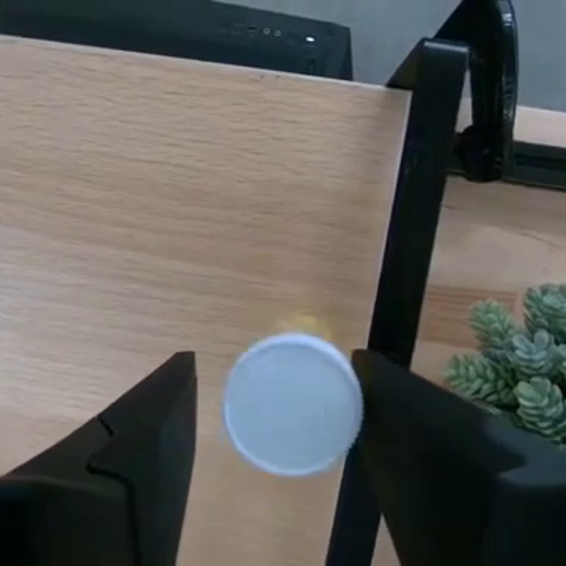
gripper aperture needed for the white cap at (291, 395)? I'd say 1.0 in.
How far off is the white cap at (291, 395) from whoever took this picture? The depth is 3.5 in.
